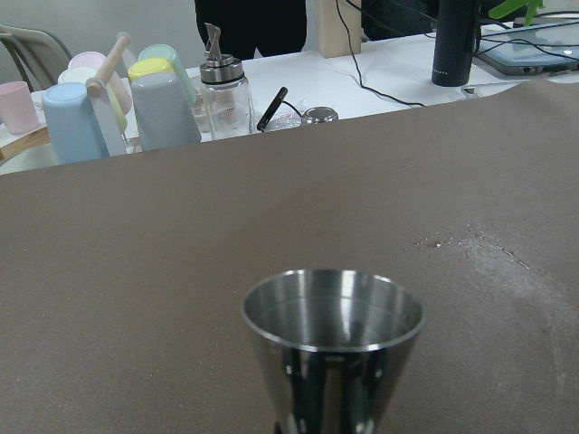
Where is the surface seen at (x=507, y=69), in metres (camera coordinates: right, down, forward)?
(0.427, -0.296, 0.825)

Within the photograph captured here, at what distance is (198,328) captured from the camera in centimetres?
25.8

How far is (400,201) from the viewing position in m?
0.346

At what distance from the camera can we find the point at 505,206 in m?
0.328

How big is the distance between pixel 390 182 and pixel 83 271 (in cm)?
25.8

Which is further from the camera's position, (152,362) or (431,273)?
(431,273)

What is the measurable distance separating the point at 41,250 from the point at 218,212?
0.143 meters

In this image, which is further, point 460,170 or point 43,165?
point 43,165

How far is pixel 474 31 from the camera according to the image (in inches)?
29.67

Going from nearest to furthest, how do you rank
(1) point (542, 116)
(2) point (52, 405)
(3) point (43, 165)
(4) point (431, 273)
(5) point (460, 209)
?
(2) point (52, 405), (4) point (431, 273), (5) point (460, 209), (1) point (542, 116), (3) point (43, 165)

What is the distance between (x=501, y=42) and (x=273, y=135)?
70.1cm

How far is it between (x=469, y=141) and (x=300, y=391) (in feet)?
1.128

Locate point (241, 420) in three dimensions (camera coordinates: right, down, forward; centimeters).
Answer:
(-2.4, 10.0, 20.8)

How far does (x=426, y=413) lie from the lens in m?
0.203

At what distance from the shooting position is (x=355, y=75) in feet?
3.008

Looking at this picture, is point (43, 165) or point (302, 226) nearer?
point (302, 226)

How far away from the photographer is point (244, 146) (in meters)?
0.452

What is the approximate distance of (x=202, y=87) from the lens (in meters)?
0.502

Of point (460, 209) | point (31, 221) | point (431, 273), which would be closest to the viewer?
point (431, 273)

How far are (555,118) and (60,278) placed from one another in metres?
0.484

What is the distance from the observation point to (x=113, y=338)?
0.847ft

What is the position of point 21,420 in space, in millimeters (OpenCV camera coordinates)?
(-141, 106, 219)

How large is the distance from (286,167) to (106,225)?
169 mm
